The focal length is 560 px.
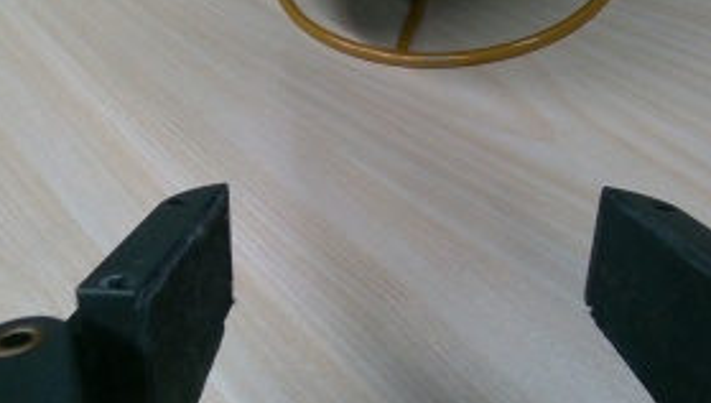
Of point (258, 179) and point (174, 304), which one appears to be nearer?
point (174, 304)

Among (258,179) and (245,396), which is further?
(258,179)

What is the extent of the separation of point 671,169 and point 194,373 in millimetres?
160

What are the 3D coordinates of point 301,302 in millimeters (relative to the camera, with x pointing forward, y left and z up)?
(166, 16, -30)

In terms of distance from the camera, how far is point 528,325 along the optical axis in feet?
0.504

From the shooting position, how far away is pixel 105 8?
261 millimetres

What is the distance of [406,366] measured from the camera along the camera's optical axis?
15.2cm

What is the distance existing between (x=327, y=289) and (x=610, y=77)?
0.127 m

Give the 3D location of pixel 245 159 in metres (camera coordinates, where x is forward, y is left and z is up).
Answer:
(0.198, 0.039, 0.015)

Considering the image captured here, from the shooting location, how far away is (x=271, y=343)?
160 millimetres

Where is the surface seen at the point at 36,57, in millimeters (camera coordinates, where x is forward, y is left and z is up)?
(246, 144, 65)

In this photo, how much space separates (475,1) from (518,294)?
0.132 m

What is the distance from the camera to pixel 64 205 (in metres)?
0.196

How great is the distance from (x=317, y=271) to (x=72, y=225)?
0.089 meters

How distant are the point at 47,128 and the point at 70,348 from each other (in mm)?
188

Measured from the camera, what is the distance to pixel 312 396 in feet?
0.494

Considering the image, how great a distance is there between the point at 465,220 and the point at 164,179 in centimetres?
10.6

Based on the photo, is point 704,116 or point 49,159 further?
point 49,159

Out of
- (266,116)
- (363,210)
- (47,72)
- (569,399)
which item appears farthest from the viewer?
(47,72)

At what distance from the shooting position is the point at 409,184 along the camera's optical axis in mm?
184

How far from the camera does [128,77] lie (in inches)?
9.08

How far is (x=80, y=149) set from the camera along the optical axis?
211 mm

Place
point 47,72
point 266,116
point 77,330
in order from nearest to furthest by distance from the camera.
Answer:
point 77,330 → point 266,116 → point 47,72
